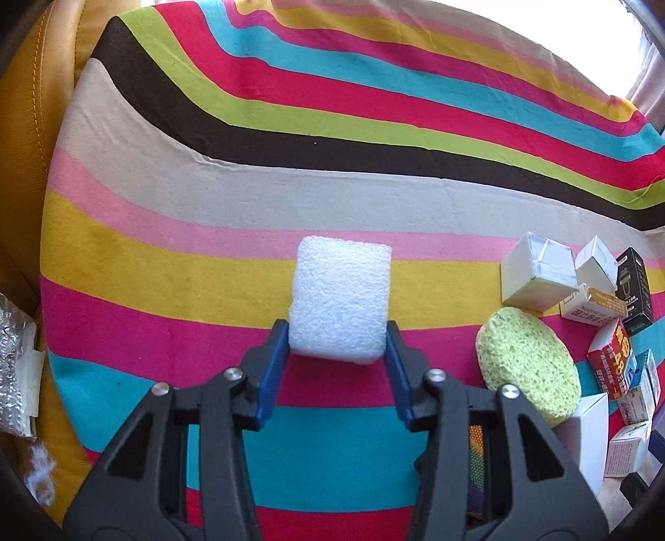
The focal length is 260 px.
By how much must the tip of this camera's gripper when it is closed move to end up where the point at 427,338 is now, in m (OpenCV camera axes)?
(0.051, 0.009, 0.002)

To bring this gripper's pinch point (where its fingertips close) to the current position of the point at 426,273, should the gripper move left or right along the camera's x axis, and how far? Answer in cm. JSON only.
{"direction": "right", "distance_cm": 5.6}

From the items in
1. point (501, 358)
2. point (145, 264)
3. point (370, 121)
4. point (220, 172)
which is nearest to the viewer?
point (501, 358)

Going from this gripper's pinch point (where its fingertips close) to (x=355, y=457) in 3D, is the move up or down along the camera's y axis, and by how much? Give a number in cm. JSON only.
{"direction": "down", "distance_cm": 6.4}

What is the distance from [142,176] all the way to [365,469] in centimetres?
22.3

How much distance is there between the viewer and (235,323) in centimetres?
13.4

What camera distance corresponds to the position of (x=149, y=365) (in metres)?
0.114

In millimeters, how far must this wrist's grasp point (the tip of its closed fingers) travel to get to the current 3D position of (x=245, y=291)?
57

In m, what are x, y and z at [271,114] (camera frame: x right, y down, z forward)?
(-0.062, -0.139, 0.212)

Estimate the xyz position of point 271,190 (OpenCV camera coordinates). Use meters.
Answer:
(-0.048, -0.052, 0.182)

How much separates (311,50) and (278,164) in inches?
7.71

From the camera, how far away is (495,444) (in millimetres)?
51

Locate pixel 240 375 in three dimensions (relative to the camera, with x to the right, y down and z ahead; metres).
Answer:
(-0.032, 0.038, 0.075)

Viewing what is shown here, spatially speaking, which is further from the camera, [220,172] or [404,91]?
[404,91]

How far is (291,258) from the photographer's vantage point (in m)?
0.156

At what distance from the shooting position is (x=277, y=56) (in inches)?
8.92

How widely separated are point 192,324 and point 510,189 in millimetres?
285

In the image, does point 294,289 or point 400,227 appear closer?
point 294,289

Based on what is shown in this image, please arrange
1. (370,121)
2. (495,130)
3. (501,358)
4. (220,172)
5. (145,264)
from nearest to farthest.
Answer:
(501,358)
(145,264)
(220,172)
(370,121)
(495,130)

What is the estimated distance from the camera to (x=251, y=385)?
0.236 ft

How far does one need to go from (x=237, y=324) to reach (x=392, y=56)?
36.9 centimetres

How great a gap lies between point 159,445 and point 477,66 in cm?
49.0

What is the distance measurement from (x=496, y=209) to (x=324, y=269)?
6.41 inches

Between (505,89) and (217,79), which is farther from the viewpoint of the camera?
(505,89)

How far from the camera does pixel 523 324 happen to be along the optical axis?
0.369ft

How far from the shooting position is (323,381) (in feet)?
0.396

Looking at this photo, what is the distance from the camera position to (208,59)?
172 mm
